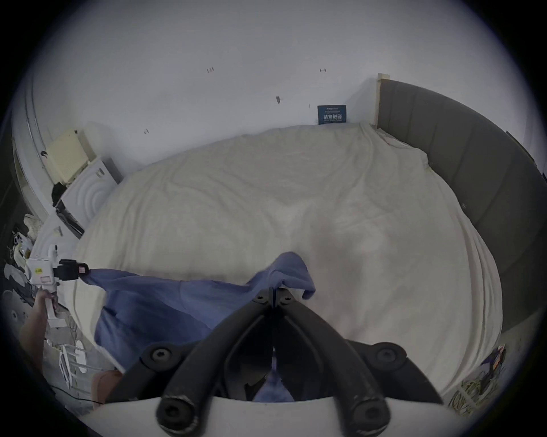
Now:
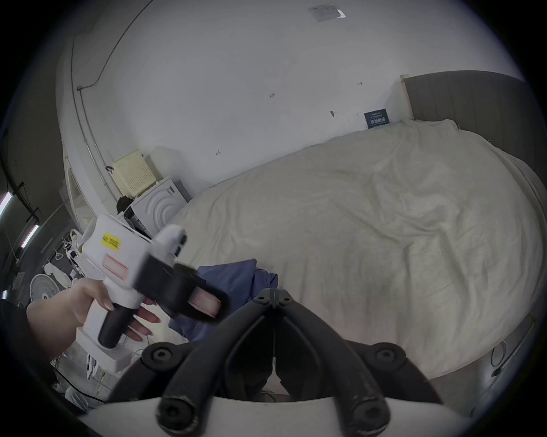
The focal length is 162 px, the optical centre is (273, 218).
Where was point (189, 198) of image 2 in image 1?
[119, 179]
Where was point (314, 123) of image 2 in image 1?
[254, 108]
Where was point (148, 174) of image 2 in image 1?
[80, 154]
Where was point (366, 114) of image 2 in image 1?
[319, 107]
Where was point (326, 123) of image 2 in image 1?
[268, 110]
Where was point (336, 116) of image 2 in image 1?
[283, 103]
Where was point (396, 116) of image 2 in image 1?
[356, 116]
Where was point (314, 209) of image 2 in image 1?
[198, 266]
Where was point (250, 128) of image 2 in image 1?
[181, 107]
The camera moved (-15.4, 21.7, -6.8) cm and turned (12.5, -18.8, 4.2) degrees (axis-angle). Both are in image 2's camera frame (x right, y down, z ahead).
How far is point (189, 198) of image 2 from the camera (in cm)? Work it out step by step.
Same point in image 1: (119, 179)
Lens distortion: too large to triangulate
Depth by eye: about 169.2 cm
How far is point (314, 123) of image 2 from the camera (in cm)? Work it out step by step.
Same point in image 1: (254, 108)
Lens distortion: too large to triangulate
Depth by eye: about 99.3 cm
